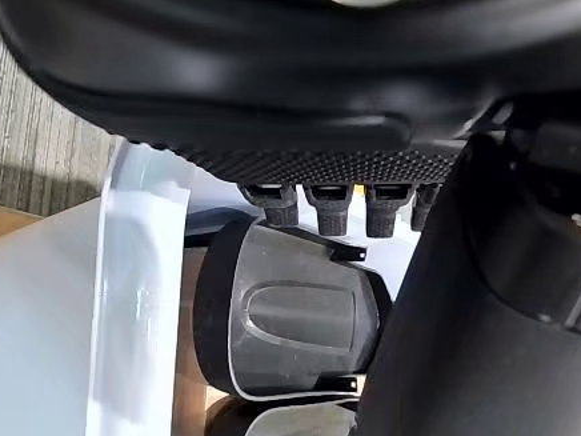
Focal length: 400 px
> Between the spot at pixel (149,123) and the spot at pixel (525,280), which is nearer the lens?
the spot at pixel (525,280)
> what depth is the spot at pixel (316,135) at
about 6.2 centimetres
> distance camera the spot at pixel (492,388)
about 4.8 centimetres
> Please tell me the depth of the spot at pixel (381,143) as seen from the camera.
about 6.1 centimetres
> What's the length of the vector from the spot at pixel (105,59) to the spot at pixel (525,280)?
about 5.9 centimetres
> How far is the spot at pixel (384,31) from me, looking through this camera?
about 4.8 centimetres
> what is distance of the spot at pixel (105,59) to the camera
about 5.9 centimetres
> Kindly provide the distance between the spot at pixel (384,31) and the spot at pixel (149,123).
about 3.7 centimetres
